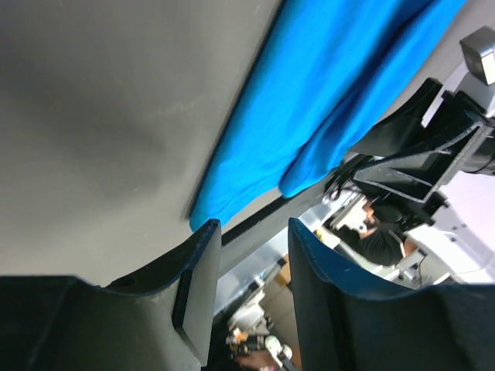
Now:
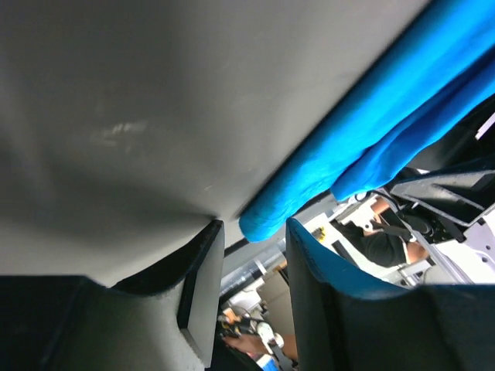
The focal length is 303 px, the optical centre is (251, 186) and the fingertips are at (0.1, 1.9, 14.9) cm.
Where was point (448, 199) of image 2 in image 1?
[403, 180]
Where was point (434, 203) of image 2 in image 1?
[392, 185]
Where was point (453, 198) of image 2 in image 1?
[407, 179]
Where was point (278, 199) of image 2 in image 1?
[211, 196]
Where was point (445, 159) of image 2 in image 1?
[399, 145]
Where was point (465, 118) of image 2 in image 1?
[408, 109]
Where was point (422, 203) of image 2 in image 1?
[382, 186]
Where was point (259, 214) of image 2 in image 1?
[200, 211]
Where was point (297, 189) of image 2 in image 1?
[230, 188]
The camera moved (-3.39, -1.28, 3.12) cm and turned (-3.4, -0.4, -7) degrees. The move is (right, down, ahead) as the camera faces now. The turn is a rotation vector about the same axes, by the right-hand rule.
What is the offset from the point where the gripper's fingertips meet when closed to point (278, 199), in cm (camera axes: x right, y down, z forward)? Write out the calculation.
Same point in image 1: (211, 196)
Lens distortion: small
Corrected for the turn = (211, 196) rotated by (3.4, 0.4, 7) degrees = (213, 173)
Disparity in x = 213 - 278 = -65 px
Pixels from centre = 213 - 251 = -38 px
Depth = (focal length * move right - pixels from centre * move ahead) / disparity = (303 * (-3.39) - (-38) * 3.12) / (-65) = (-1027.17 - (-118.56)) / (-65) = -908.61 / (-65) = 14.0 cm
Right of the camera = (x - centre x) * depth / focal length = (278 - 251) * 14.0 / 303 = 1.2 cm
Down from the camera = (y - centre y) * depth / focal length = (199 - 186) * 14.0 / 303 = 0.6 cm
From the fingertips = (right, down, depth) - fingertips = (1.2, 0.6, 14.0) - (0.1, 1.9, 14.9) = (1.1, -1.3, -0.9) cm
Is that point where the fingertips would close? maybe
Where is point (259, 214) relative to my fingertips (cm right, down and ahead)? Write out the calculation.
Same point in image 1: (200, 211)
Lens distortion: small
Corrected for the turn = (200, 211) rotated by (3.4, 0.4, 7) degrees = (201, 187)
Disparity in x = 201 - 259 = -58 px
Pixels from centre = 201 - 251 = -50 px
Depth = (focal length * move right - pixels from centre * move ahead) / disparity = (303 * (-3.39) - (-50) * 3.12) / (-58) = (-1027.17 - (-156)) / (-58) = -871.17 / (-58) = 15.0 cm
Right of the camera = (x - centre x) * depth / focal length = (259 - 251) * 15.0 / 303 = 0.4 cm
Down from the camera = (y - centre y) * depth / focal length = (214 - 186) * 15.0 / 303 = 1.4 cm
From the fingertips = (right, down, depth) - fingertips = (0.4, 1.4, 15.0) - (0.1, 1.9, 14.9) = (0.3, -0.5, 0.1) cm
Is that point where the fingertips would close? yes
